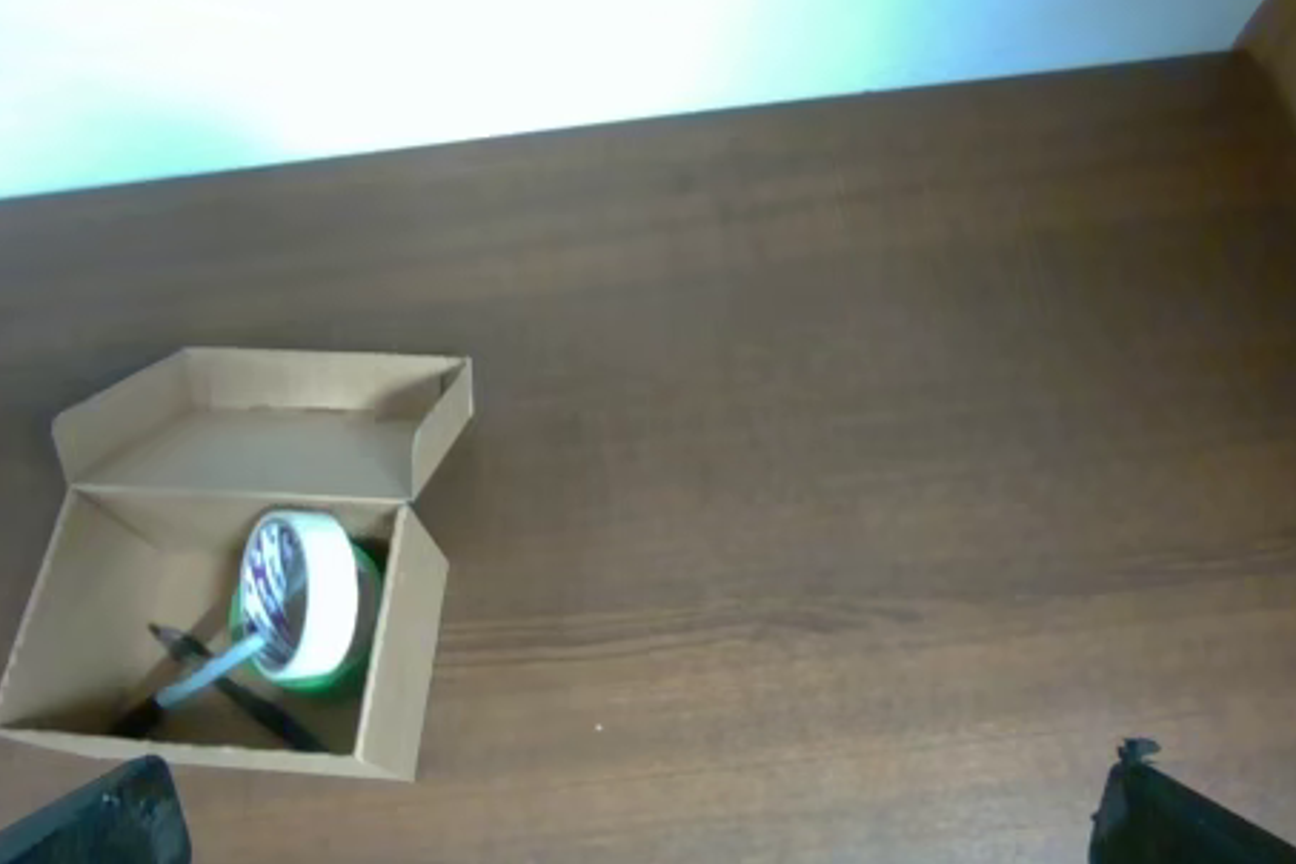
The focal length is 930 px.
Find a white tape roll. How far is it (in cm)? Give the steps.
Position in the image: (296, 587)
Opposite edges: (300, 513), (300, 679)
Span in the image = 679 - 513 = 166 px
Actual span: about 8.6 cm
Depth = focal length * actual span / span in the image = 930 * 8.6 / 166 = 48.2 cm
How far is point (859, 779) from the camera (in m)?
0.526
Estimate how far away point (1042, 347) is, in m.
0.639
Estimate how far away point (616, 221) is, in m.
0.696
